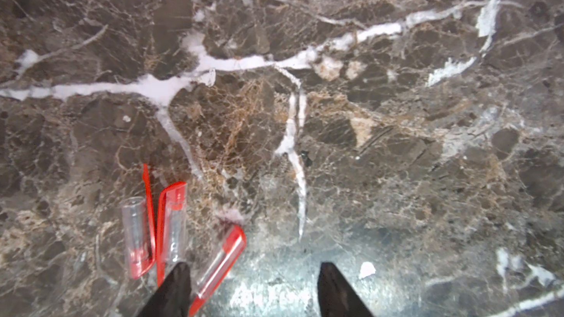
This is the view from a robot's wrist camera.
Straight-line range from the fingertips to the red pen cap at <171, 203>: 2.0 inches.
